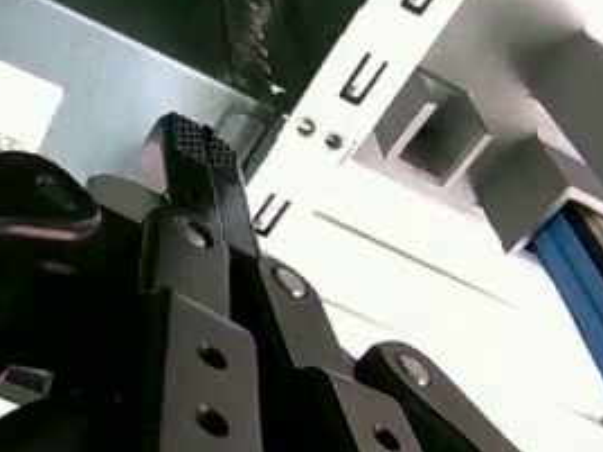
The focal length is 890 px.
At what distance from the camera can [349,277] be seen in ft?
1.427

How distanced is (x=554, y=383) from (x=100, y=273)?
1.348ft

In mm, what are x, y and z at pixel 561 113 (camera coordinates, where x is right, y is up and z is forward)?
(98, 43, 365)

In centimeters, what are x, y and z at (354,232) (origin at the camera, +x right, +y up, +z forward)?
(2.3, -0.3, 42.2)

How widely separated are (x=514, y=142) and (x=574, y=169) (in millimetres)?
28

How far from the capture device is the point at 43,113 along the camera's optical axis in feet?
0.658

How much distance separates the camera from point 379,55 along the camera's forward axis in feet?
0.615

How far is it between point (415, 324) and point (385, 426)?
35.9 cm

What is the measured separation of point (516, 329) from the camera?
1.521 feet

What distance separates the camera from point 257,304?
0.402 ft

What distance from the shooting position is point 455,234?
0.429m

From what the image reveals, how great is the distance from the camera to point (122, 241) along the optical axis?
0.119 metres

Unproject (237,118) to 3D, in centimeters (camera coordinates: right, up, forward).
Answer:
(-1.5, 2.5, 20.8)

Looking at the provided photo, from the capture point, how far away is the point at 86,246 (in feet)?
0.359

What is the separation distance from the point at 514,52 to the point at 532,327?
151 mm

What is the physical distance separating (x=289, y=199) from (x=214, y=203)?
0.064 meters

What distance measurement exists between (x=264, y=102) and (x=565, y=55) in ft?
0.680

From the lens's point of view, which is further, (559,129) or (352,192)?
(352,192)

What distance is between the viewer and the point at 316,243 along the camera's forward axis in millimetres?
422
